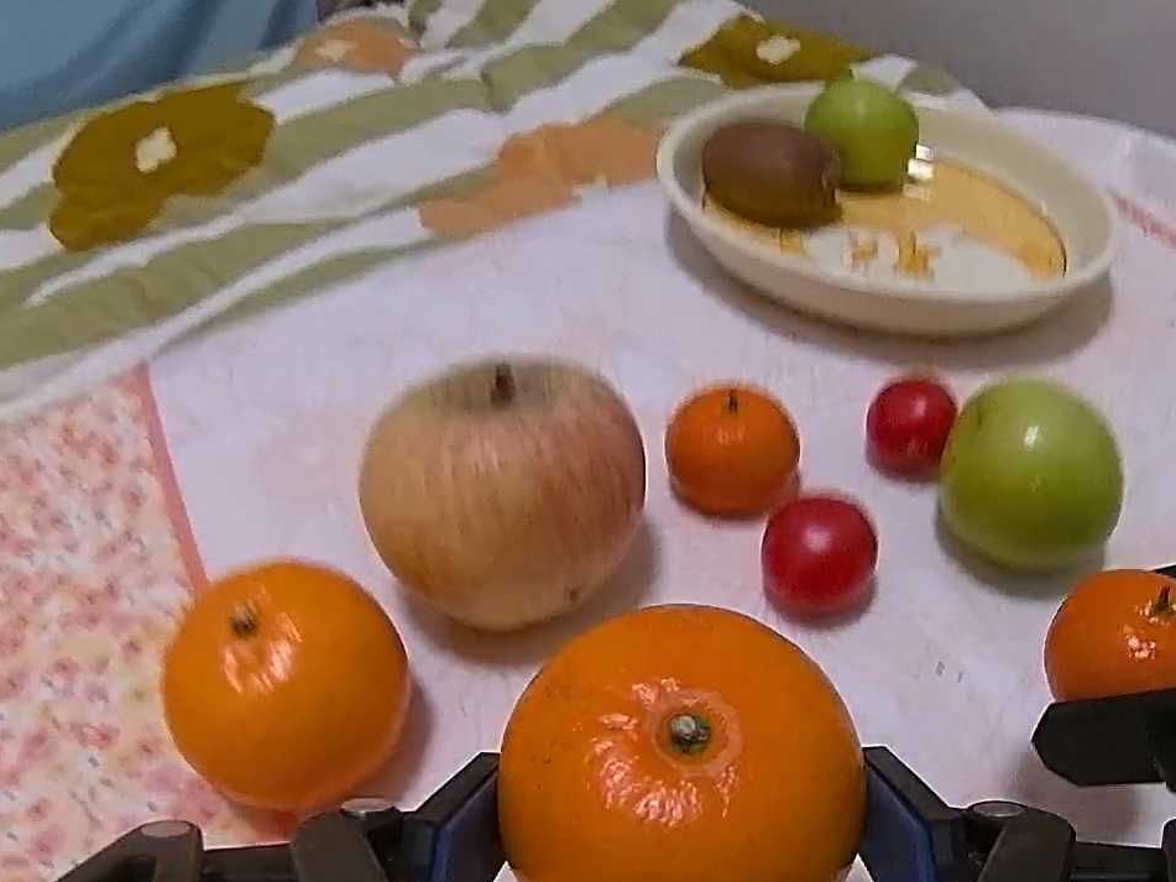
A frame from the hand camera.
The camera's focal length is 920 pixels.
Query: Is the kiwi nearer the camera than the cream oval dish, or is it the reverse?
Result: cream oval dish
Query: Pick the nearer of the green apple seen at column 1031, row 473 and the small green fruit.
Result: green apple
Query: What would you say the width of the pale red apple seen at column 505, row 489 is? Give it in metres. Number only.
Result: 0.07
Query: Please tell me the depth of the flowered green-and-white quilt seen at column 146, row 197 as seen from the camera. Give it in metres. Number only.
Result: 0.73
